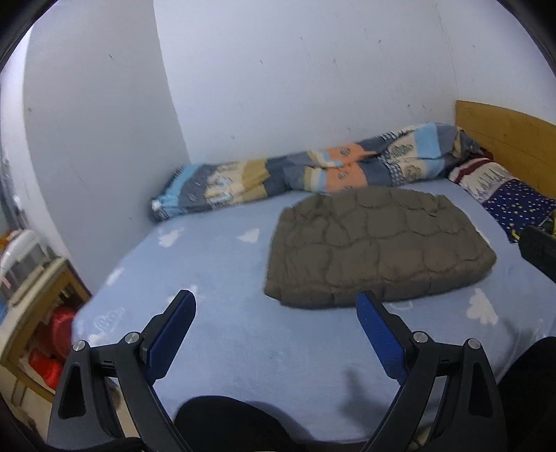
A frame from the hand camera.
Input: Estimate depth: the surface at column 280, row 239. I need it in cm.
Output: 49.6 cm from the camera.
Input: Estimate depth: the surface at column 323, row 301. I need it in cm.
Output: 38.1 cm from the camera.
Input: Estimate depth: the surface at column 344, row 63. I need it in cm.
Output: 92.5 cm from the camera.
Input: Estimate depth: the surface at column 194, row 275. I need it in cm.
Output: 58.0 cm from the camera.
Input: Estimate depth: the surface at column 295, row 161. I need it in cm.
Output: 91.3 cm from the camera.
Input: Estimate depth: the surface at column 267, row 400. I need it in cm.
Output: 26.6 cm from the camera.
